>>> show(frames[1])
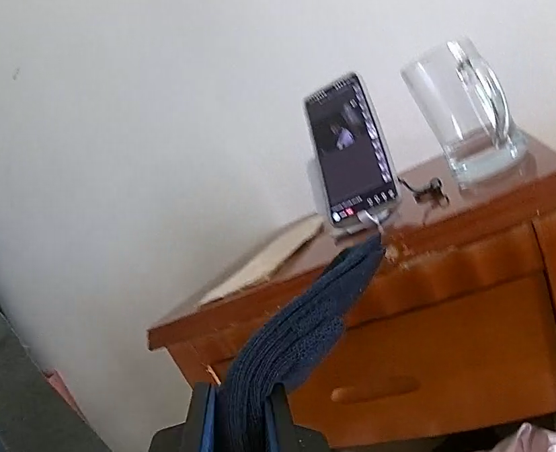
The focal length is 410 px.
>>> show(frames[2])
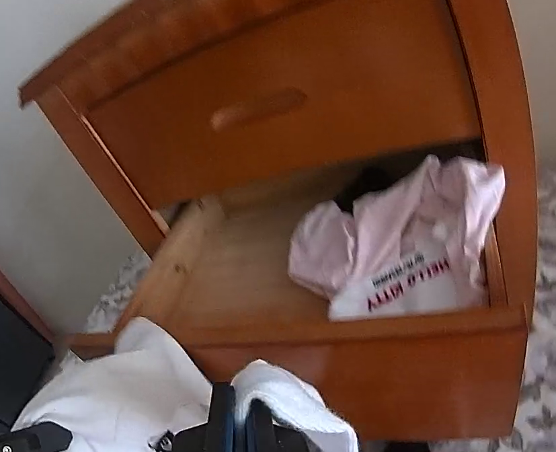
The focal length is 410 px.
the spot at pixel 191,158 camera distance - 42.5 cm
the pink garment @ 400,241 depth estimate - 35.2 cm
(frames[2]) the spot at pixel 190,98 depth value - 37.8 cm
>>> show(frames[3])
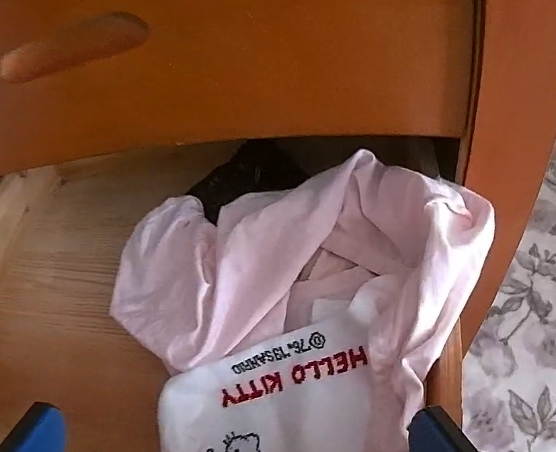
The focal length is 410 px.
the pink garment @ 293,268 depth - 20.3 cm
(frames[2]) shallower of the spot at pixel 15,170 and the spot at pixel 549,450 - the spot at pixel 549,450
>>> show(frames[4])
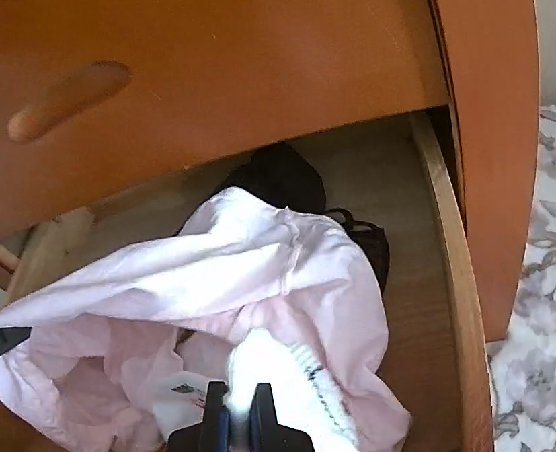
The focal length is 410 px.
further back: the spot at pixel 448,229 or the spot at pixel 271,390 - the spot at pixel 448,229
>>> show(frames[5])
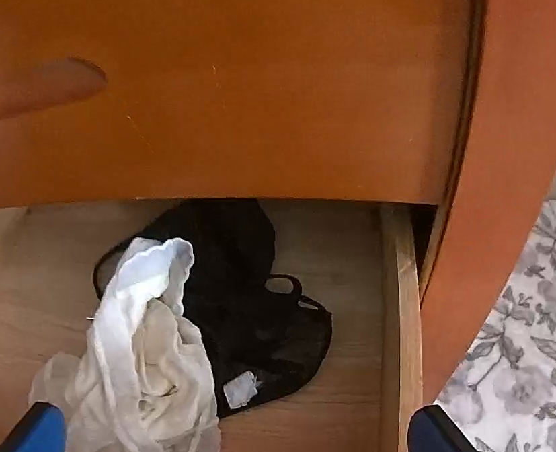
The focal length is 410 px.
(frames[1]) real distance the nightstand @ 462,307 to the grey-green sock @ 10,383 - 34.6 cm
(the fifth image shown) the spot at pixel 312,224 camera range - 31.6 cm
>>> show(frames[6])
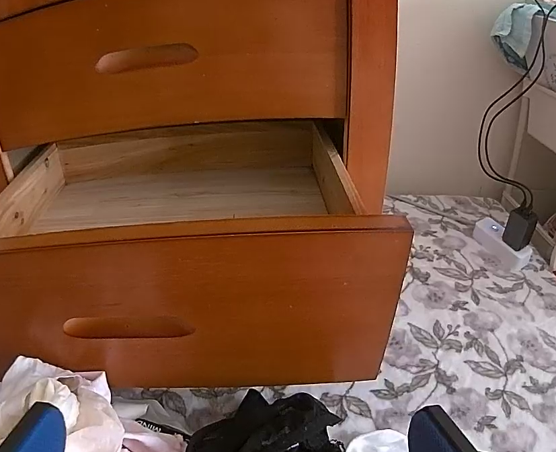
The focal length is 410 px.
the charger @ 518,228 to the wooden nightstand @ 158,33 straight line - 59.8 cm
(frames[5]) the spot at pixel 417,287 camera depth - 19.6 cm
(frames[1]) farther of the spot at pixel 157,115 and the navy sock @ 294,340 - the spot at pixel 157,115
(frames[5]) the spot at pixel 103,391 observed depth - 19.6 cm
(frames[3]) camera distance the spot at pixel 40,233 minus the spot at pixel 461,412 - 20.7 cm
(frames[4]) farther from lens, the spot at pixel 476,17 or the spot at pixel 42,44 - the spot at pixel 42,44
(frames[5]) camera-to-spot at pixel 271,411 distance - 21.9 cm
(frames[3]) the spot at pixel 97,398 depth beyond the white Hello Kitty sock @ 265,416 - 3.9 cm
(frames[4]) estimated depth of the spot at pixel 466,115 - 18.2 cm
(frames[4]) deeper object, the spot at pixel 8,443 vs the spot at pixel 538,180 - the spot at pixel 538,180
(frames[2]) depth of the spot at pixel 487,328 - 19.4 cm
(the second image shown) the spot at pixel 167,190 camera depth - 46.3 cm
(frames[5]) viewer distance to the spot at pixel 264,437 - 20.9 cm
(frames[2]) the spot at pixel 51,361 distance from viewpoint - 159.2 cm
